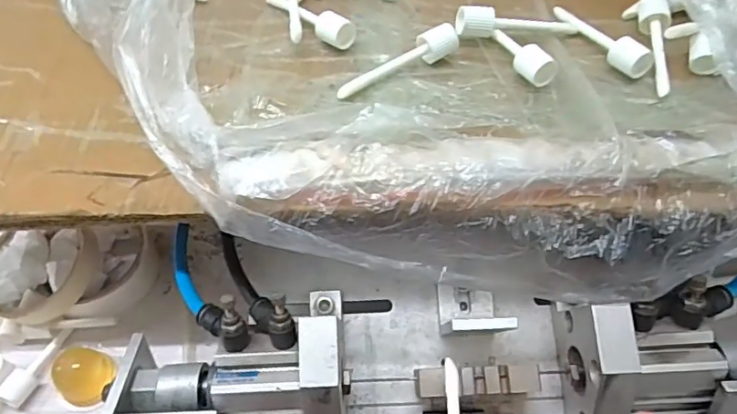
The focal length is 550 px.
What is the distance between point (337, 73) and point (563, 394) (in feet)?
0.809

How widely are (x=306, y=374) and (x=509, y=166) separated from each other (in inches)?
5.82

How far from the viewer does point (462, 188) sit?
264mm

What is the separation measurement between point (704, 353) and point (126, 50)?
0.349 metres

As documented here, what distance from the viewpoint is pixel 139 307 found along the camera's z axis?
0.410 metres

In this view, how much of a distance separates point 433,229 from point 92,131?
0.211 metres

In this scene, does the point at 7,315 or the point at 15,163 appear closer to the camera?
the point at 15,163

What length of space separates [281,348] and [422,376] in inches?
3.29

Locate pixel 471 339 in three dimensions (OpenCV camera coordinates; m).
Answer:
(0.067, 0.086, 0.354)

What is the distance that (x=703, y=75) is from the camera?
0.334 metres

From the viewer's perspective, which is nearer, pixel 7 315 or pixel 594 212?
pixel 594 212

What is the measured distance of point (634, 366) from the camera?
11.05 inches

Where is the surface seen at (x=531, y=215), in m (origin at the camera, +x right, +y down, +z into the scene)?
(0.081, 0.004, 0.272)

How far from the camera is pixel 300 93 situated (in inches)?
13.04

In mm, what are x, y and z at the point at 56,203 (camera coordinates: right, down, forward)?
(-169, -2, 295)

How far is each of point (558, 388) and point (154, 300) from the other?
29.4cm

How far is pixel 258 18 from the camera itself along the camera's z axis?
378 mm

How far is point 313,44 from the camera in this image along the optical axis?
35.7 centimetres

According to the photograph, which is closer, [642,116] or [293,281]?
[642,116]

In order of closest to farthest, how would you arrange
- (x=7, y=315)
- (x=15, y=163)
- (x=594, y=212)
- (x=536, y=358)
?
(x=594, y=212) < (x=15, y=163) < (x=536, y=358) < (x=7, y=315)

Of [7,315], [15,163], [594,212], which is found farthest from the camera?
[7,315]

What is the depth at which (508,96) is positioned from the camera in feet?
1.080

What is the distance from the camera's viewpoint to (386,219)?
0.266 meters
